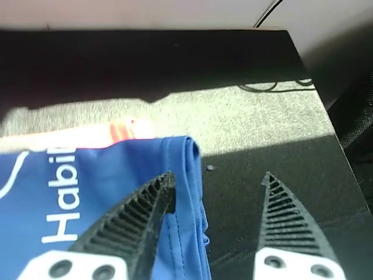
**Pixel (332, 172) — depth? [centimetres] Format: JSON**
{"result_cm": 34}

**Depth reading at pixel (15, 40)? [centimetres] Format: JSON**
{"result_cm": 29}

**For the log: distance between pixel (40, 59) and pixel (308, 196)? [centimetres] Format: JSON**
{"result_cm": 35}

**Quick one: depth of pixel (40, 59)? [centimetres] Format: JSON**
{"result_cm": 29}

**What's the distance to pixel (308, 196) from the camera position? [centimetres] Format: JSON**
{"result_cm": 32}

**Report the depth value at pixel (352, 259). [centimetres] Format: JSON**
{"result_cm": 31}

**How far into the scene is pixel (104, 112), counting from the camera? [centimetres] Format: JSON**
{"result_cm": 29}

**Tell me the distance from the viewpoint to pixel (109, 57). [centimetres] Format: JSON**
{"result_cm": 31}

